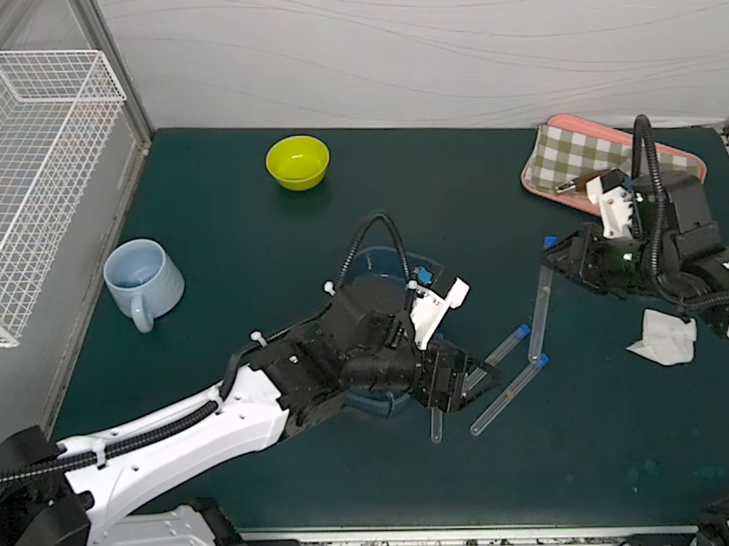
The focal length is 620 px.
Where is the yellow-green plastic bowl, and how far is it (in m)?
(296, 162), 1.146 m
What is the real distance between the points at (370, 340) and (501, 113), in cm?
70.6
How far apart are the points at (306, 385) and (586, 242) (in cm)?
33.8
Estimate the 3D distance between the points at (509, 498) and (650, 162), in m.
0.497
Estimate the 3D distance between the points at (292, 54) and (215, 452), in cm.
78.1
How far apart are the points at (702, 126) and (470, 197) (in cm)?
52.1
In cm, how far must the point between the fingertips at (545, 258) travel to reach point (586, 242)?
11.2
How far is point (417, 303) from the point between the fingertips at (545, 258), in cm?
19.8
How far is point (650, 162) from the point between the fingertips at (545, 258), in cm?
23.3
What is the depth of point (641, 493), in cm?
81.5
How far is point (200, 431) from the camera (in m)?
0.501
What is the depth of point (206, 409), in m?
0.519
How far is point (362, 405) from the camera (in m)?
0.852
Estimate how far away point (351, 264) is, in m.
0.612
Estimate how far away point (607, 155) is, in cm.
119.3
